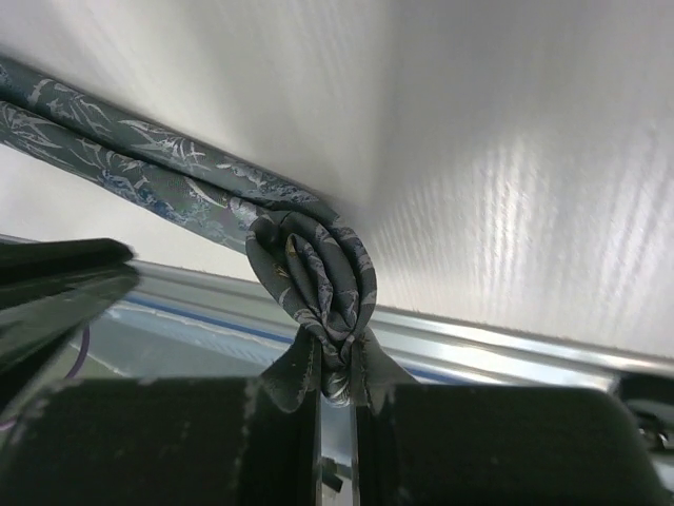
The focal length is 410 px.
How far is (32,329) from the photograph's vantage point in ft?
0.451

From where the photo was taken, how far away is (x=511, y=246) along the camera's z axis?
0.143m

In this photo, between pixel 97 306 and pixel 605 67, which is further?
pixel 97 306

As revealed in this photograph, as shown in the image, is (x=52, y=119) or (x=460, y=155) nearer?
(x=460, y=155)

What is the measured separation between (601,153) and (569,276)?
0.169 ft

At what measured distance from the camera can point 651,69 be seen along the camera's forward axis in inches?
3.49

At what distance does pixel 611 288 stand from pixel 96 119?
0.662 ft

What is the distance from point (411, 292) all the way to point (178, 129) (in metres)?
0.121

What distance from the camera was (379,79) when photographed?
0.114 meters

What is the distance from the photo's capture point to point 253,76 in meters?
0.129

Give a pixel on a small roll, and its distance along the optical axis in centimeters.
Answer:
[317, 274], 13.7 centimeters

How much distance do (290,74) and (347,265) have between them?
0.063 m

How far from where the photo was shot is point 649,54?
87 millimetres

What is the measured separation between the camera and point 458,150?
0.400 feet

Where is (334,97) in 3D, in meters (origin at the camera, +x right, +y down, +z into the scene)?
(-0.003, -0.048, 0.124)

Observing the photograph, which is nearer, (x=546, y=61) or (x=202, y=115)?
(x=546, y=61)

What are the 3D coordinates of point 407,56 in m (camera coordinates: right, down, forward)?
(0.016, -0.052, 0.106)

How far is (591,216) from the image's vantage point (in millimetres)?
122
